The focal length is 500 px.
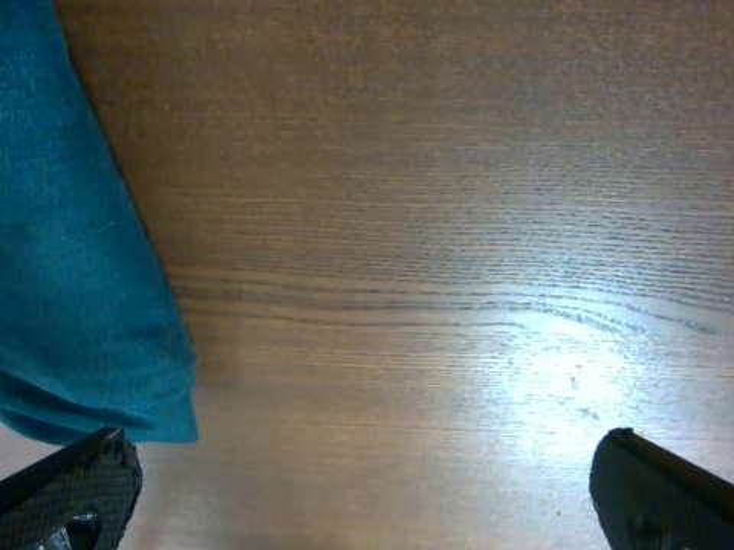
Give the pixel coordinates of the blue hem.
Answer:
[17,229]

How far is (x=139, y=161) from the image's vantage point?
22.8 centimetres

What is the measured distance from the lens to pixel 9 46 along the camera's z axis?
0.600 feet

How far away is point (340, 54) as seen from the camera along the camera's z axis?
20.4 cm

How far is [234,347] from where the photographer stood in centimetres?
27.5

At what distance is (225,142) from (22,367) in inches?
5.62

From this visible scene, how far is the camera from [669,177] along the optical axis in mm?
222

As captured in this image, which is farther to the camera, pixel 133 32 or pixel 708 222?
pixel 708 222

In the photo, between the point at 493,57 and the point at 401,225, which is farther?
the point at 401,225

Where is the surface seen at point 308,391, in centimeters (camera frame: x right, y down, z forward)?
(-3.4, 6.8, 28.8)

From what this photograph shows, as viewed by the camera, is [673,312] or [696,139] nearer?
[696,139]

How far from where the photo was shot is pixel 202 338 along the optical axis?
27.3 centimetres

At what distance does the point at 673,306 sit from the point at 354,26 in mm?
206

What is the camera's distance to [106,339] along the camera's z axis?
8.78 inches

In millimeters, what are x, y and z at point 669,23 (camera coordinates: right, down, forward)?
(119, -99, 194)

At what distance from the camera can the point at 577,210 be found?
23.1 cm

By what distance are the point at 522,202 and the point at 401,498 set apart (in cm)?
21.2

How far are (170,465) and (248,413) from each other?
0.074 metres
